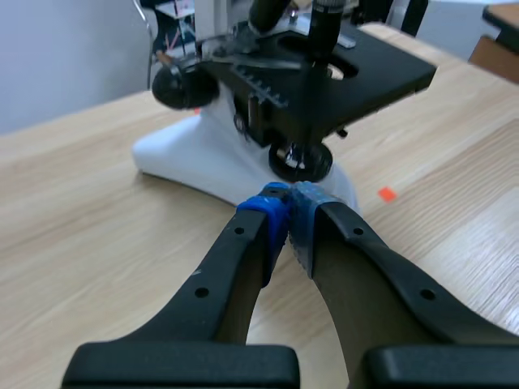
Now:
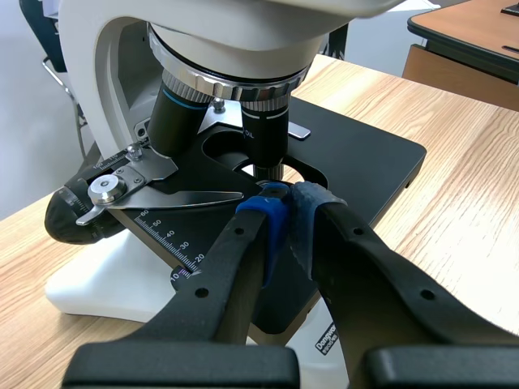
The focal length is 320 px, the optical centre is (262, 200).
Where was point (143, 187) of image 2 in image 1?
[236, 53]
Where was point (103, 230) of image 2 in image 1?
[190, 99]
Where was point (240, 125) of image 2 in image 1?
[306, 32]
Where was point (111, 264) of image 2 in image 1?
[184, 139]
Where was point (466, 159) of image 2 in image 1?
[495, 135]
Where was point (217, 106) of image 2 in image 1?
[292, 19]
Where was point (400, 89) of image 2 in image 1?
[453, 68]
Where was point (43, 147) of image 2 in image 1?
[116, 74]
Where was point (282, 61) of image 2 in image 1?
out of view
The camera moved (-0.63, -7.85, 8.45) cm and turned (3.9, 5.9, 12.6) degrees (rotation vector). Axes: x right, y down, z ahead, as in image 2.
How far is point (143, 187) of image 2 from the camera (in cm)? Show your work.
Match in image 1: (236, 53)
Lens distortion: small
Corrected for the turn = (236, 53) rotated by (-3.9, -5.9, -12.6) degrees = (175, 89)
Disparity in y = 89 − 187 = -98 px
Pixels from centre = 89 − 200 = -111 px
Depth = (focal length × move down − pixels from centre × move ahead) ÷ disparity = (320 × (-7.85) − (-111) × 8.45) ÷ (-98) = (-2512 − (-937.95)) ÷ (-98) = -1574.05 ÷ (-98) = 16.1 cm
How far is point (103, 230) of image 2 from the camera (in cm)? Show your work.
Match in image 1: (190, 99)
Lens distortion: small
Corrected for the turn = (190, 99) rotated by (-3.9, -5.9, -12.6) degrees = (138, 141)
Disparity in y = 141 − 230 = -89 px
Pixels from centre = 141 − 200 = -59 px
Depth = (focal length × move down − pixels from centre × move ahead) ÷ disparity = (320 × (-7.85) − (-59) × 8.45) ÷ (-89) = (-2512 − (-498.55)) ÷ (-89) = -2013.45 ÷ (-89) = 22.6 cm
